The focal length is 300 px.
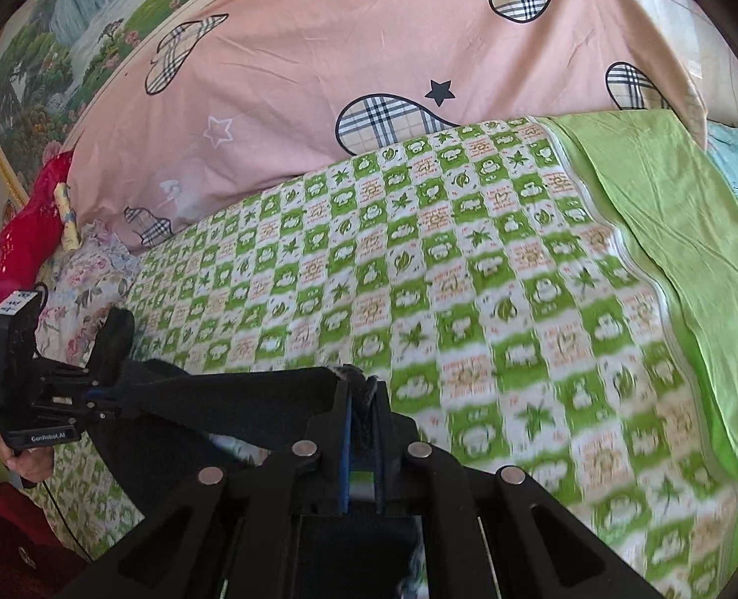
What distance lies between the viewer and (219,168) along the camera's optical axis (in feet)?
1.508

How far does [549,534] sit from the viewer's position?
4.5 cm

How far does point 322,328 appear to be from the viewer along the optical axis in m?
0.319

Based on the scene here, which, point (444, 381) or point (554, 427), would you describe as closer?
point (554, 427)

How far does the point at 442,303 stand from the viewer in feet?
0.889

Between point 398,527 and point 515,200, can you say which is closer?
point 398,527

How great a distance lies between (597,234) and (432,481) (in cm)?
30.3

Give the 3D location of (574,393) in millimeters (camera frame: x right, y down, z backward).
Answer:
(145, 65, -171)

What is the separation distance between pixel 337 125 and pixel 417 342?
36.9cm

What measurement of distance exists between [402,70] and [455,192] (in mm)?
223

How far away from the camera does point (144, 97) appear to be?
35.0 cm

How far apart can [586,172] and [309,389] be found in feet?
1.265

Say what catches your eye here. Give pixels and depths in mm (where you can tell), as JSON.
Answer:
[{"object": "red cushion", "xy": [11, 248]}, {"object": "pink quilt", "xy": [312, 85], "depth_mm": 376}, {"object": "pants", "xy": [243, 401], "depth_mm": 159}, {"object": "plain green sheet", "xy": [658, 194]}]

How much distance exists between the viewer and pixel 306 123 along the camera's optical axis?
1.378ft

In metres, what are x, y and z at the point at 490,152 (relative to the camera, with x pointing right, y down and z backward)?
(0.161, -0.195, -0.346)

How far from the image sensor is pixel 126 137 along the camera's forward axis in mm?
393

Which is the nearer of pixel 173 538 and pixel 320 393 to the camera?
pixel 173 538

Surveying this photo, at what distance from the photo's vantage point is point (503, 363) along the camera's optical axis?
0.211m
